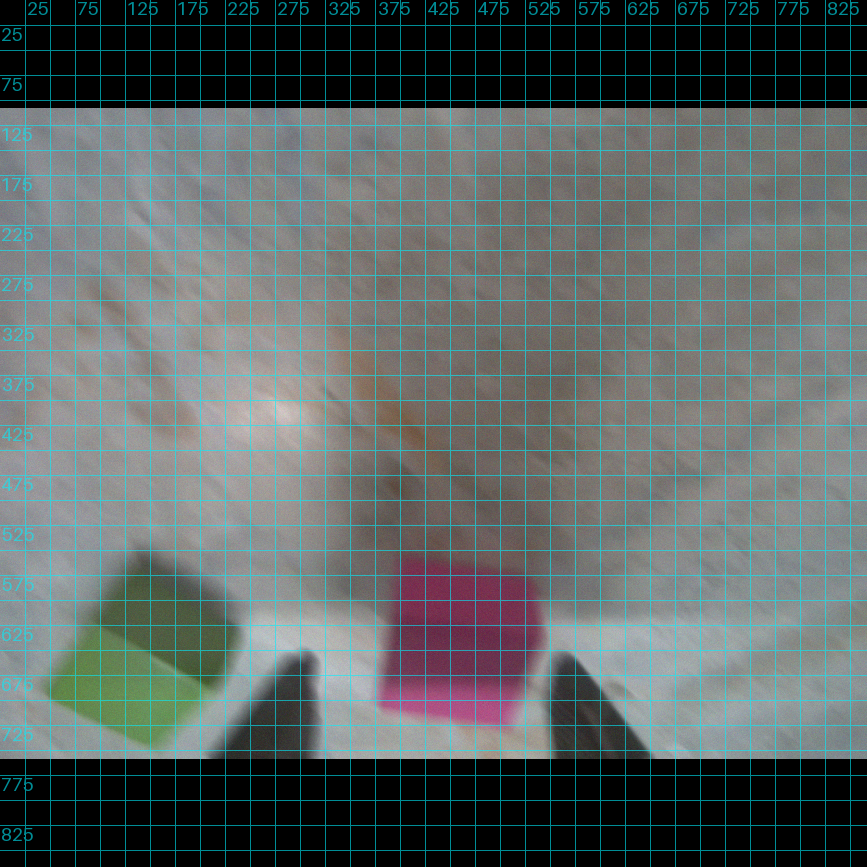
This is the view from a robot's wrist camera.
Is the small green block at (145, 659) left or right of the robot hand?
left
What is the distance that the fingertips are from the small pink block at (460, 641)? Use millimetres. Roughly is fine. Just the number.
9
